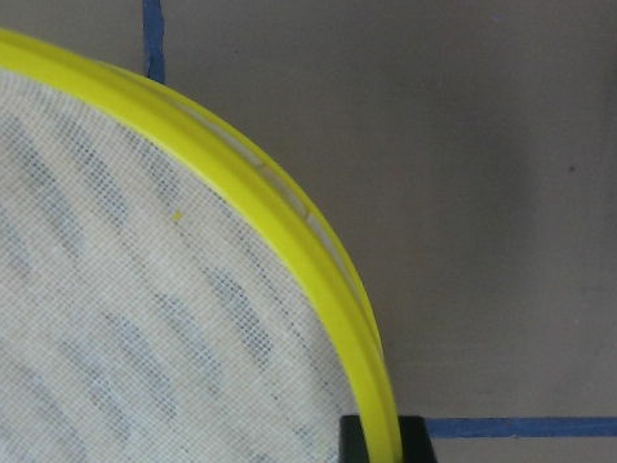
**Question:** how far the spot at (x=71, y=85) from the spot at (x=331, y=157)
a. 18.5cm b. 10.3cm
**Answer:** a.

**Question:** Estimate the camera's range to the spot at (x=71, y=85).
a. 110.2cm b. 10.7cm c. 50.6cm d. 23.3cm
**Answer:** b.

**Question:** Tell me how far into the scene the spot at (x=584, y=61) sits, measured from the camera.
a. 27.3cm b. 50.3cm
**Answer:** a.

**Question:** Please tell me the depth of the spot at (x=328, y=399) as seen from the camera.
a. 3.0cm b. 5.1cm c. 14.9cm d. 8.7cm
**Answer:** c.

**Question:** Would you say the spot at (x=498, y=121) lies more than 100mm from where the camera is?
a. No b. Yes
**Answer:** b.

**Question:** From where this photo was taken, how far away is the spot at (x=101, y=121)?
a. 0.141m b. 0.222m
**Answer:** a.

